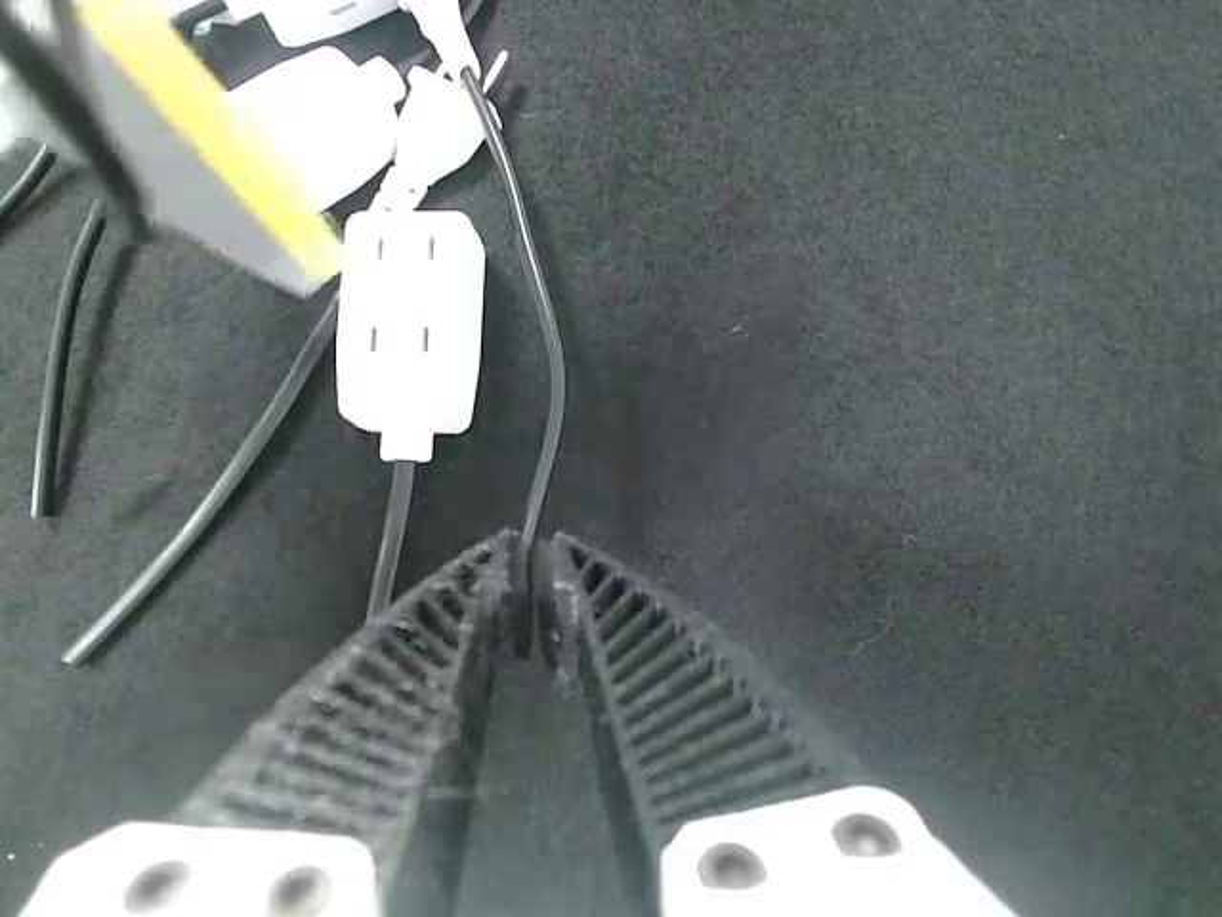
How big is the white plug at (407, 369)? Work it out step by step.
True span ≈ 5.6 cm
Edges: (402, 460), (416, 212)
Apparent span = √((416 − 402)² + (460 − 212)²) = 248 px
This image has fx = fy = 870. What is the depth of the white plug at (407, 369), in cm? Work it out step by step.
Depth = focal length × true span / apparent span = 870 × 5.6 / 248 = 19.6 cm
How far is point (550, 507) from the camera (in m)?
0.20
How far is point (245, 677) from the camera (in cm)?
19.7
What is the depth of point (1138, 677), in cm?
18.5
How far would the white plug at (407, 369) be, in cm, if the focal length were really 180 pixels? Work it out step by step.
Depth = focal length × true span / apparent span = 180 × 5.6 / 248 = 4.1 cm
